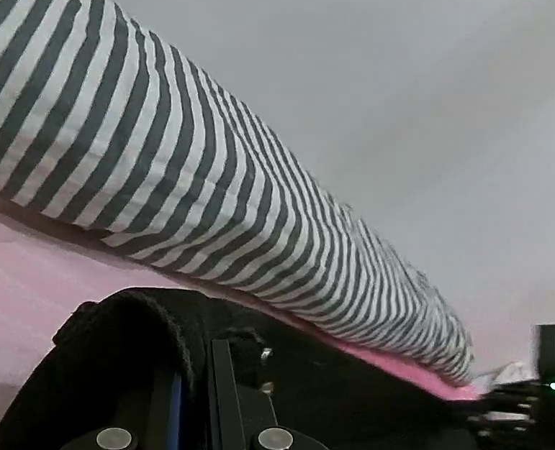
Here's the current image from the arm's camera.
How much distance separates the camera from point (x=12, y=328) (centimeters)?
I'd estimate 18.2 cm.
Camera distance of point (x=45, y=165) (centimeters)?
Its depth is about 19.3 cm.
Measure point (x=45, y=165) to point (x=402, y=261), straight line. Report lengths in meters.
Just about 0.434 m.
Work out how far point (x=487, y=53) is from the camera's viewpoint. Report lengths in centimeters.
42.2 cm.
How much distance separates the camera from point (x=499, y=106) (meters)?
Around 0.472 m.
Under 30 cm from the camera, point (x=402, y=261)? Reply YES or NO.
NO
